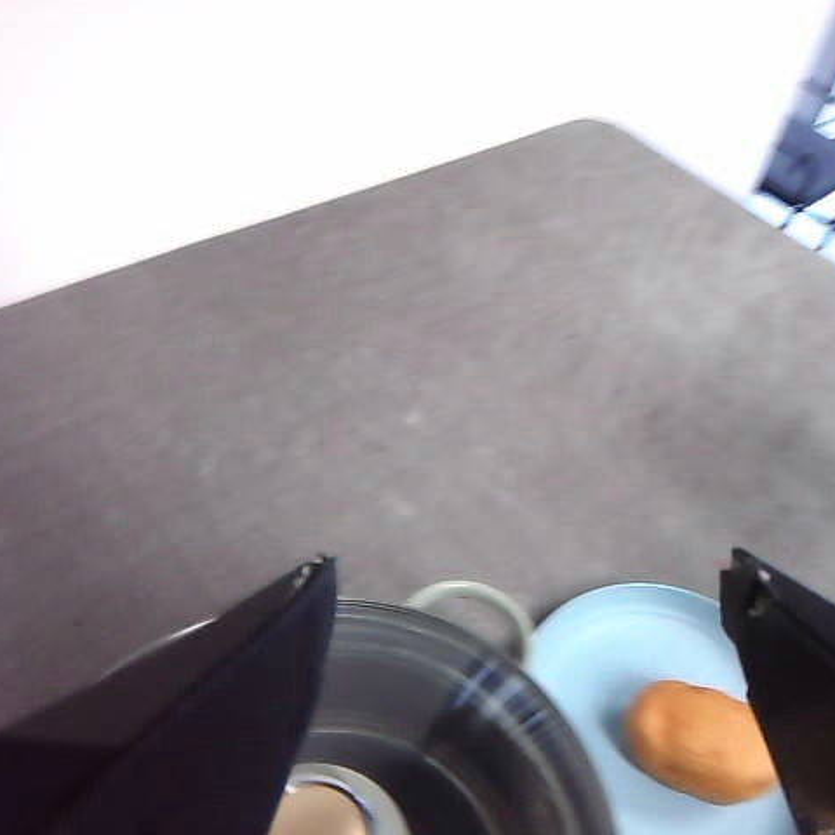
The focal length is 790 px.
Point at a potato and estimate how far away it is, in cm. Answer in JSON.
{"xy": [701, 740], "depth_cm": 44.3}
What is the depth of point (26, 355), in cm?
61.0
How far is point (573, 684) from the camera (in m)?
0.510
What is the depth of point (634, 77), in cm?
110.8
